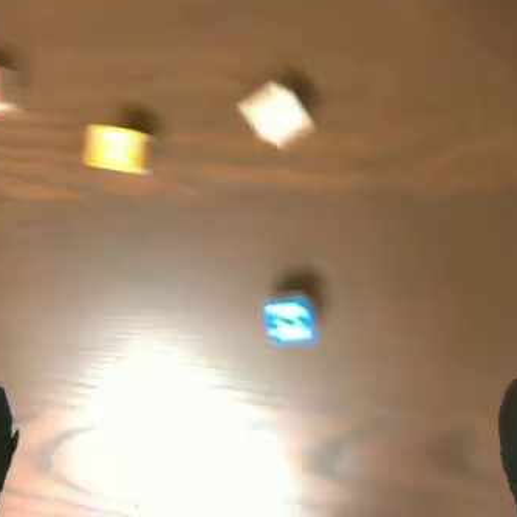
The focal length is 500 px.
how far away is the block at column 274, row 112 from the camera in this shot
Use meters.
about 0.348 m
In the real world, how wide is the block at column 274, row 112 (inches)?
about 1.5 in
